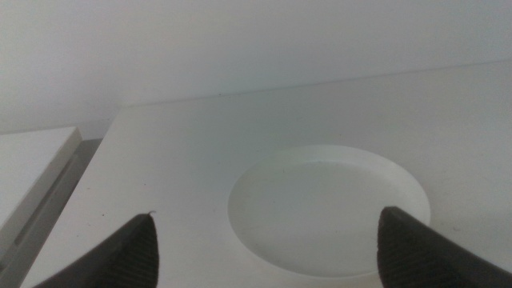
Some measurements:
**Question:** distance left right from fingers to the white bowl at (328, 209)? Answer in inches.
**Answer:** Should be 2.6 in to the right.

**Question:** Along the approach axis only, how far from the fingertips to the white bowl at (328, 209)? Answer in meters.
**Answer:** Around 0.199 m forward.

